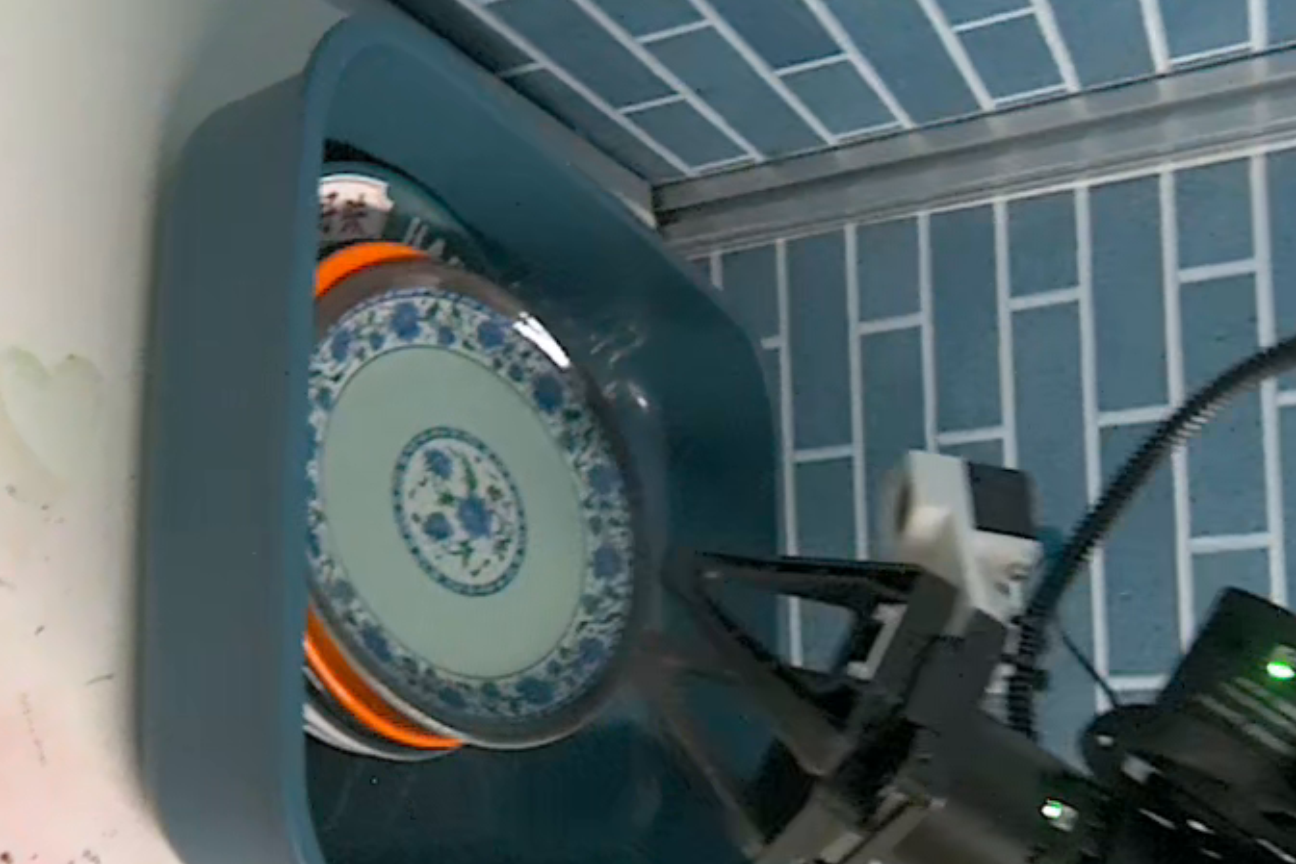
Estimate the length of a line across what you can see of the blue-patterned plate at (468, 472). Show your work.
Physical size ≈ 15.3 cm
Edge pixels: (473, 278), (473, 741)
Apparent size = 741 − 278 = 463 px
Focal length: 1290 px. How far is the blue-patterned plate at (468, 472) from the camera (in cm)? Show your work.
Depth = focal length × physical size ÷ apparent size = 1290 × 15.3 ÷ 463 = 42.6 cm
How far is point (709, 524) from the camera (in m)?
0.627
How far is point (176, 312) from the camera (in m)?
0.357
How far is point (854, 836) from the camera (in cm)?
37.9
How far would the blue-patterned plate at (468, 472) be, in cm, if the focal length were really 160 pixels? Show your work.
Depth = focal length × physical size ÷ apparent size = 160 × 15.3 ÷ 463 = 5.3 cm
